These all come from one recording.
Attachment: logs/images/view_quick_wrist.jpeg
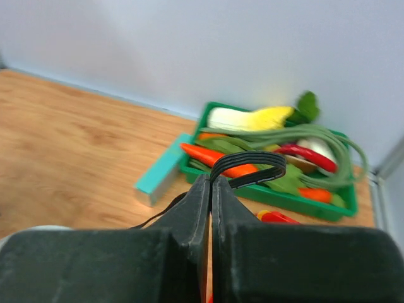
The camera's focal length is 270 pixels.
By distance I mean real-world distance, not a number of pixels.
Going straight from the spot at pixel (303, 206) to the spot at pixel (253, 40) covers 14.7 inches.
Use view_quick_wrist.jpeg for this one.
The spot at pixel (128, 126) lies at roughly 28.6 inches from the camera.
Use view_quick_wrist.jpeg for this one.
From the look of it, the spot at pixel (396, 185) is 25.0 inches from the camera.
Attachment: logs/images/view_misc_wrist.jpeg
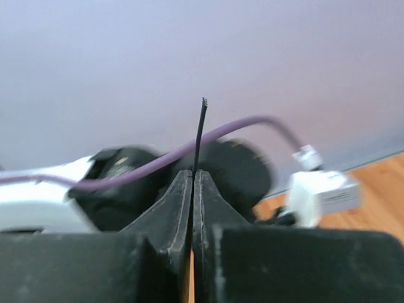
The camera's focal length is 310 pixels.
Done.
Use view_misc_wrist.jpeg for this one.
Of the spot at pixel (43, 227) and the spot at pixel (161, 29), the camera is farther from the spot at pixel (161, 29).
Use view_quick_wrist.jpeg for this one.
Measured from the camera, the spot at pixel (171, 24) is 24.6 inches away.
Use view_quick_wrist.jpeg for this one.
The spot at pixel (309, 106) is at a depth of 24.8 inches.
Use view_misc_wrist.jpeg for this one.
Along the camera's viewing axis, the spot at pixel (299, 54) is 25.5 inches out.
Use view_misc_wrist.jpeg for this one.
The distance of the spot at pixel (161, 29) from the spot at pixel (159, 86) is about 4.4 inches.
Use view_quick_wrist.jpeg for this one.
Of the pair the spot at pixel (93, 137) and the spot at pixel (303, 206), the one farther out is the spot at pixel (93, 137).
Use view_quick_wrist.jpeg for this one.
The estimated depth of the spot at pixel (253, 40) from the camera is 23.3 inches.
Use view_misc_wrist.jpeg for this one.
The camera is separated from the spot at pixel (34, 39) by 20.8 inches.
